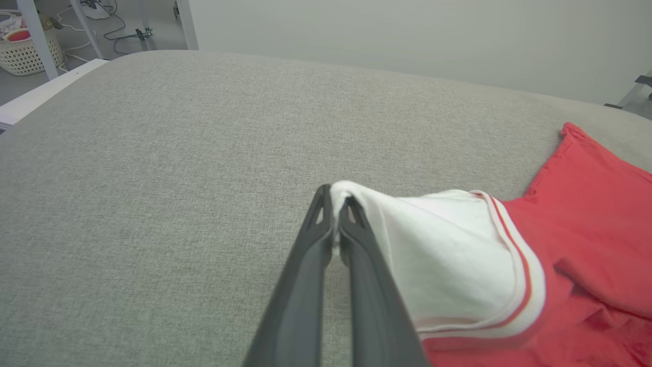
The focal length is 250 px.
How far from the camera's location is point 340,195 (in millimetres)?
90

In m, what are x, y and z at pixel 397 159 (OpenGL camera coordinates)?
(0.071, 0.016, -0.246)

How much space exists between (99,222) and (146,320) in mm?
83

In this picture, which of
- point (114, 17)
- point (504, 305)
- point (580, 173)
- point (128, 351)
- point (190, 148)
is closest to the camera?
point (504, 305)

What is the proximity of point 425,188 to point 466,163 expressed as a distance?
0.067m

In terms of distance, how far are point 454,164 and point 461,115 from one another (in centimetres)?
10.5

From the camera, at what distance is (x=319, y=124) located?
10.60 inches

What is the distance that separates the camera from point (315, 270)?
0.068 m

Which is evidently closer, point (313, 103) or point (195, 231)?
point (195, 231)

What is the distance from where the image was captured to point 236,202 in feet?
0.641

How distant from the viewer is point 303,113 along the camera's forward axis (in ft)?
0.922

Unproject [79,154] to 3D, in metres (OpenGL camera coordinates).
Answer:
(-0.220, 0.019, -0.213)

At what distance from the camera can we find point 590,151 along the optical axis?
285 millimetres

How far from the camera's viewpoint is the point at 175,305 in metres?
0.147

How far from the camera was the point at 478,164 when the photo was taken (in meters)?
0.255

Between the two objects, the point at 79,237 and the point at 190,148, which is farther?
the point at 190,148

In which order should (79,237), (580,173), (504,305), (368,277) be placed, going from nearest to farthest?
(368,277), (504,305), (79,237), (580,173)

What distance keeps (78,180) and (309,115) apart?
0.215 m

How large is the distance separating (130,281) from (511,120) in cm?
44.1

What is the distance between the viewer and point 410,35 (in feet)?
1.885

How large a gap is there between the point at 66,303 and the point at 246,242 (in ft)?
0.360

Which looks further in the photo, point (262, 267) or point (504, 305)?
point (262, 267)

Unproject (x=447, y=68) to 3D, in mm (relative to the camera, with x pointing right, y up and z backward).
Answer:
(309, 271, -622)
